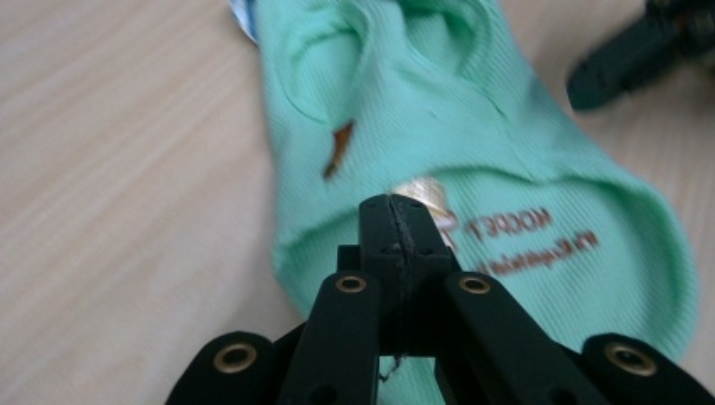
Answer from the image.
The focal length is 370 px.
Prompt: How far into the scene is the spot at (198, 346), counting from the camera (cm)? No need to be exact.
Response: It's 13 centimetres away.

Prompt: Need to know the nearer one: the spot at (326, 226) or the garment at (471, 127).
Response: That would be the spot at (326, 226).

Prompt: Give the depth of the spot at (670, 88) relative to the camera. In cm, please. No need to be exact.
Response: Looks like 21 centimetres.

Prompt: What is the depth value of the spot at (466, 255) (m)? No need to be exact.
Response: Depth: 0.15 metres.

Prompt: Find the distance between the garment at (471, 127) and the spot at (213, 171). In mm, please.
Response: About 120 millimetres, straight-line.

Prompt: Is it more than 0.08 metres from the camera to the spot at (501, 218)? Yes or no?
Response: Yes.

